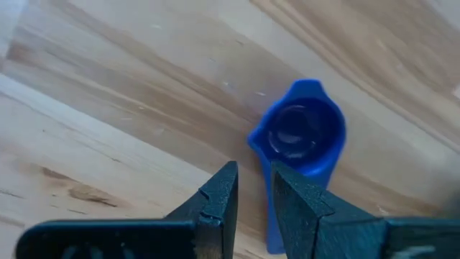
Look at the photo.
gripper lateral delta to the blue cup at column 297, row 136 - right: 1.2 inches
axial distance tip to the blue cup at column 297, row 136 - 1.8 inches
